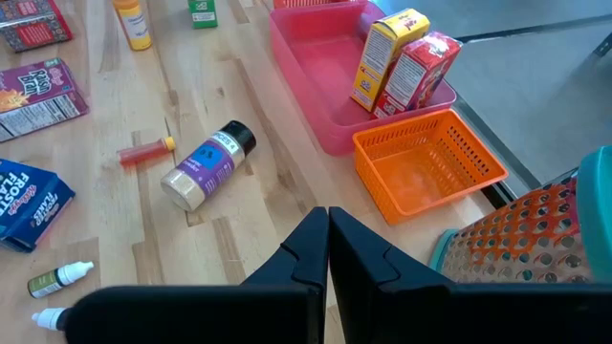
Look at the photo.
[INFO] the spot at pixel (466, 55) z-depth: 215.4 centimetres
[INFO] the spot at pixel (517, 280) to the spot at pixel (303, 157) dist: 26.1 centimetres
[INFO] which farther the spot at pixel (108, 37) vs the spot at pixel (517, 280): the spot at pixel (108, 37)
[INFO] the spot at pixel (39, 35) depth (from camera): 45.5 centimetres
[INFO] closer one (the spot at pixel (303, 157), the spot at pixel (246, 227)): the spot at pixel (246, 227)
[INFO] the spot at pixel (58, 158) / the spot at pixel (108, 37) distance: 24.3 centimetres
[INFO] depth of the spot at pixel (58, 158): 36.5 centimetres
[INFO] estimated 3D distance, the spot at pixel (39, 35) to the spot at pixel (466, 55): 236.7 centimetres
